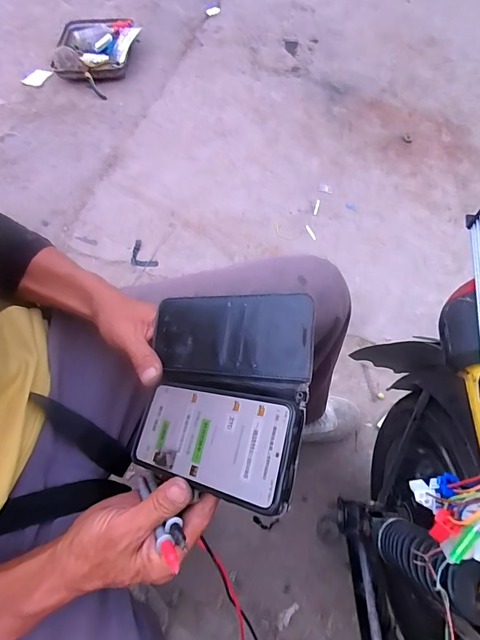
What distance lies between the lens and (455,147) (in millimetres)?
1248

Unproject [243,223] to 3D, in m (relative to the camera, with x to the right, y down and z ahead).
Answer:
(0.009, -0.283, 1.093)

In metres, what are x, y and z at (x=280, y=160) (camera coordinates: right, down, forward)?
(0.131, -0.520, 1.208)

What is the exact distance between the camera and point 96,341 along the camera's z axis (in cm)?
47.9

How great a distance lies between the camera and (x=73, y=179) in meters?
1.111

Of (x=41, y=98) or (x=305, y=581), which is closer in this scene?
(x=305, y=581)

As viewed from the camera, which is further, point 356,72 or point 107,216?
point 356,72

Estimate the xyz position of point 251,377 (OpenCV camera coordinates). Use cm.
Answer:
(1.0, 4.9, 32.7)

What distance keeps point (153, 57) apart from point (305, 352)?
4.899ft

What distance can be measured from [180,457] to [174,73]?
139.7 cm

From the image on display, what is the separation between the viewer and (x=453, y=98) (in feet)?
4.604

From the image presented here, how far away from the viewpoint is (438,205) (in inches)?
43.84

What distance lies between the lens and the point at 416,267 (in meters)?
1.094

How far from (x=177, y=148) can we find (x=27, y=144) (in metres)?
0.468

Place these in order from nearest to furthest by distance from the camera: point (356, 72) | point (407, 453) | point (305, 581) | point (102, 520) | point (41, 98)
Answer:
point (102, 520), point (407, 453), point (305, 581), point (41, 98), point (356, 72)

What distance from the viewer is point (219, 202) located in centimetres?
111.2

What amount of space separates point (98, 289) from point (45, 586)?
26.9cm

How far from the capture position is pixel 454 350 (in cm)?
32.6

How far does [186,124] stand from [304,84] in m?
0.470

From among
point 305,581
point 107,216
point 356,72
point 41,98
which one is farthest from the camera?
point 356,72

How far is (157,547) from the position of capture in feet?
0.995

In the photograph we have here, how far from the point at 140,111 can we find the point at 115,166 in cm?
26.0

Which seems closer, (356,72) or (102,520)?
(102,520)
